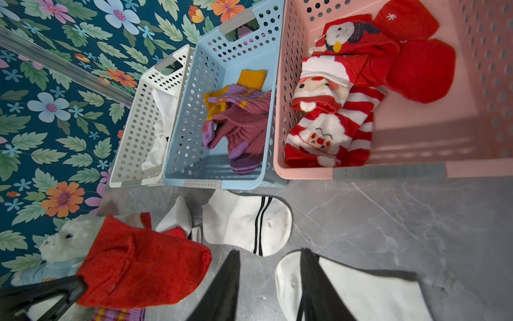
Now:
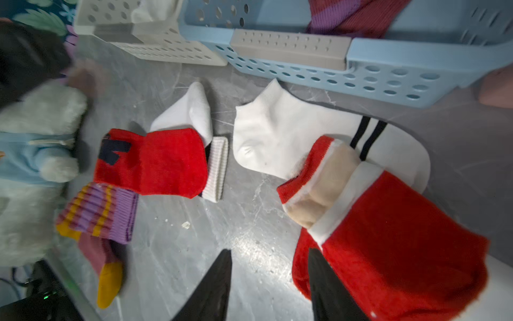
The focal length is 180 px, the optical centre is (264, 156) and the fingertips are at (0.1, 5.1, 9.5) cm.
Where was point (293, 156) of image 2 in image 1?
[233, 229]
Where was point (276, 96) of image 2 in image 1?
[220, 195]
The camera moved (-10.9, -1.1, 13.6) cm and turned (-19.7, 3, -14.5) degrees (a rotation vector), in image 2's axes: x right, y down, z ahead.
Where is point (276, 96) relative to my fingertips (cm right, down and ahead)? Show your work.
Match in image 1: (220, 195)
Lens distortion: small
With the camera's turn undone = (220, 195) rotated by (19.7, -3, 14.5) degrees = (209, 119)
Disparity in x = 209 - 276 = -67 px
Pixels from centre = 209 - 264 = -55 px
Depth = (focal length × move right - pixels from centre × move ahead) / disparity = (180 × (-10.9) - (-55) × 13.6) / (-67) = (-1962 - (-748)) / (-67) = -1214 / (-67) = 18.1 cm
Right of the camera ≈ 1.3 cm
Down from the camera ≈ -5.6 cm
From the fingertips = (right, down, depth) - fingertips = (1.3, -5.6, 18.1) - (0.1, 5.1, 9.5) = (1.2, -10.7, 8.6) cm
Would closing now pinch that exact spot? no
